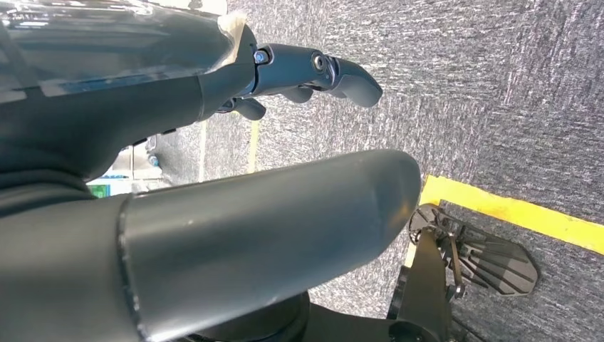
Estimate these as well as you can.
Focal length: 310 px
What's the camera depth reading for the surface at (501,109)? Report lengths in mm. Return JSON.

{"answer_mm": 357}

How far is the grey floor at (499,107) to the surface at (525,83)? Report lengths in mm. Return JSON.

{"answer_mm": 35}

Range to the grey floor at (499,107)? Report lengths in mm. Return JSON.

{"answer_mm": 359}

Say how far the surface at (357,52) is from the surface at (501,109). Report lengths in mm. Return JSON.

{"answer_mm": 240}

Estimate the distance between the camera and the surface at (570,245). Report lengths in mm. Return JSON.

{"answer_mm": 313}

